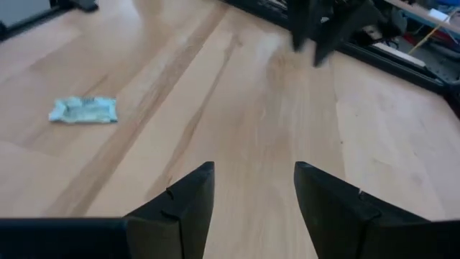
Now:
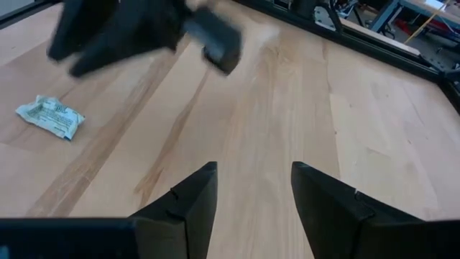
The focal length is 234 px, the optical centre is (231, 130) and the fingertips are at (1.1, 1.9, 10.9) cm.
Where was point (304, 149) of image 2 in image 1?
[310, 156]
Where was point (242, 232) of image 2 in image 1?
[250, 236]
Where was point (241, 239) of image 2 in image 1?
[249, 244]
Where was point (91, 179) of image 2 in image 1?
[104, 183]
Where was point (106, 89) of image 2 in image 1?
[120, 93]
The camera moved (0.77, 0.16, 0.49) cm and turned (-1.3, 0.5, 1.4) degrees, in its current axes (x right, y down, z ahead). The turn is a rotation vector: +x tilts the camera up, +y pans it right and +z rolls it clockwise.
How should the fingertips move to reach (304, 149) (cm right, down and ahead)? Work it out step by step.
Match in image 1: (310, 156)
Lens distortion: small
With the camera's turn undone = (310, 156) rotated by (1.3, -0.5, -1.4) degrees = (308, 149)
Disparity in x = 308 - 304 = 4 px, too small to triangulate
Estimated depth: about 27.7 cm
Right of the camera = (x - centre x) * depth / focal length = (304 - 231) * 27.7 / 234 = 8.6 cm
Down from the camera = (y - centre y) * depth / focal length = (149 - 130) * 27.7 / 234 = 2.2 cm
From the fingertips = (right, down, depth) - fingertips = (8.6, 2.2, 27.7) - (1.1, 1.9, 10.9) = (7.5, 0.3, 16.8) cm
Would closing now pinch that exact spot? no
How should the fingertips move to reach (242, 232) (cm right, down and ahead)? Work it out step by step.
Match in image 1: (250, 236)
Lens distortion: small
With the camera's turn undone = (250, 236) rotated by (1.3, -0.5, -1.4) degrees = (250, 229)
Disparity in x = 250 - 242 = 8 px, too small to triangulate
Estimated depth: about 19.4 cm
Right of the camera = (x - centre x) * depth / focal length = (242 - 231) * 19.4 / 234 = 0.9 cm
Down from the camera = (y - centre y) * depth / focal length = (232 - 130) * 19.4 / 234 = 8.5 cm
From the fingertips = (right, down, depth) - fingertips = (0.9, 8.5, 19.4) - (1.1, 1.9, 10.9) = (-0.2, 6.6, 8.5) cm
Would closing now pinch that exact spot? no
